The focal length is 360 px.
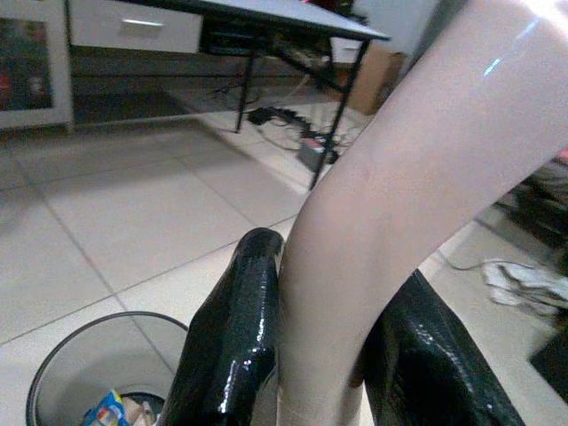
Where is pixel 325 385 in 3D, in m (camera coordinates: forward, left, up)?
(0.070, -0.009, -0.035)

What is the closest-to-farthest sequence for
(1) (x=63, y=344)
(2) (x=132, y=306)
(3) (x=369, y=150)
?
1. (3) (x=369, y=150)
2. (1) (x=63, y=344)
3. (2) (x=132, y=306)

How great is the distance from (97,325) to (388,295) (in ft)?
1.950

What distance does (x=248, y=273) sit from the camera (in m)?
0.066

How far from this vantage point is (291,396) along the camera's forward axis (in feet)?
0.240

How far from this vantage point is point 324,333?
0.213ft

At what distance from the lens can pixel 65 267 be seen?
89.0cm

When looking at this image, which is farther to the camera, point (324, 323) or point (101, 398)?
point (101, 398)

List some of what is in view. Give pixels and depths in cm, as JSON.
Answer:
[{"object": "pale curved handle", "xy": [416, 177], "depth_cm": 5.6}]

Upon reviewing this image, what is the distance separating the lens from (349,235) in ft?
0.194

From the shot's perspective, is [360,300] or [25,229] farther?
[25,229]

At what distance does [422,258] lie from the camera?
6.0cm

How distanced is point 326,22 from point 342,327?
1.081 m

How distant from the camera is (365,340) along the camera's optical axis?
0.219 ft

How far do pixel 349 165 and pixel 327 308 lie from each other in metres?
0.025

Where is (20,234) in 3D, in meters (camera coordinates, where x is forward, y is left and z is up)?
(0.924, 0.671, -0.069)

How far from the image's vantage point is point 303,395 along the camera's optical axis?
0.072 m

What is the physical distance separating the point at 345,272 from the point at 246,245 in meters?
0.024
